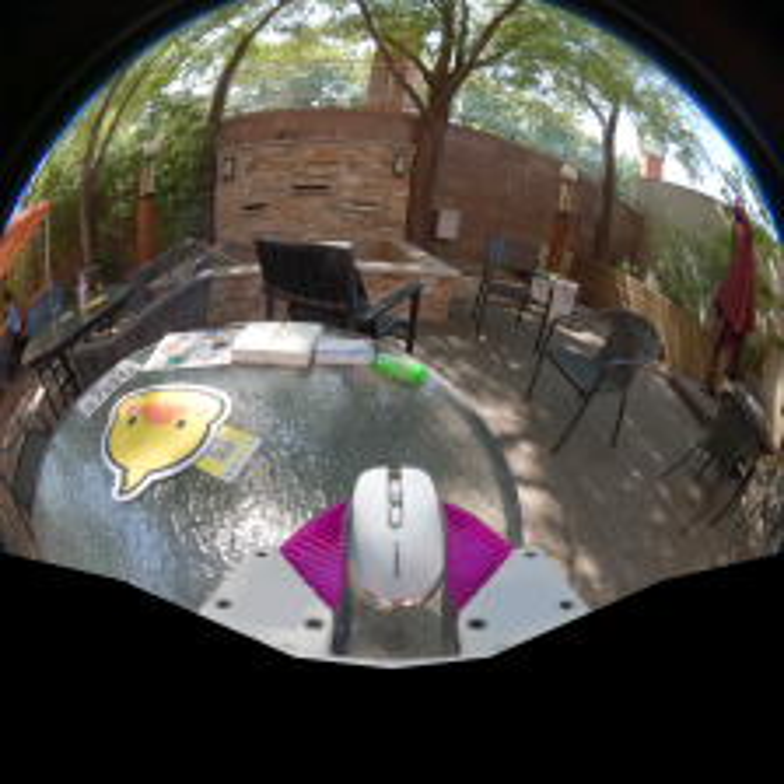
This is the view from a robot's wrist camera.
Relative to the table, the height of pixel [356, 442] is 0.0cm.
